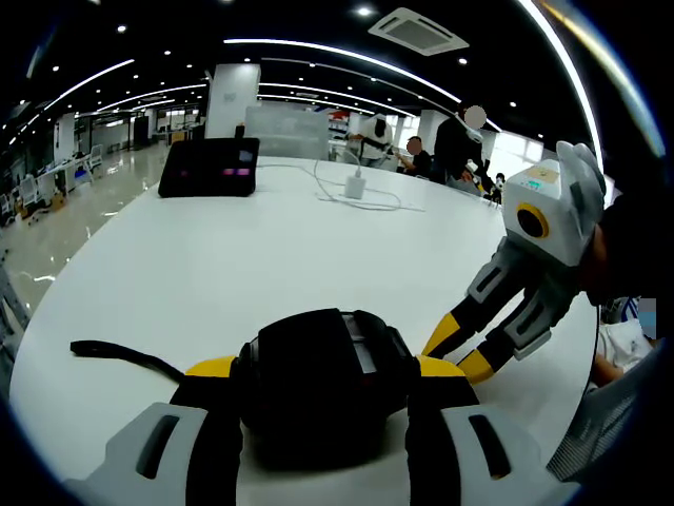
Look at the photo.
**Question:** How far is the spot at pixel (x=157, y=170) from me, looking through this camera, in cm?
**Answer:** 307.9 centimetres

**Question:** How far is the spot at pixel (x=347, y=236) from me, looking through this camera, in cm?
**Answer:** 35.5 centimetres

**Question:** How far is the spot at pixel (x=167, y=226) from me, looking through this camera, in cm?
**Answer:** 29.2 centimetres

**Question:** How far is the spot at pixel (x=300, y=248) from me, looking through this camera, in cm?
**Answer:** 30.1 centimetres

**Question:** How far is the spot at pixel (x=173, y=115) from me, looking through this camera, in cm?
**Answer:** 344.1 centimetres

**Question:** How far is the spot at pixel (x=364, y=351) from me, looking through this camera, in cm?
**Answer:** 8.0 centimetres

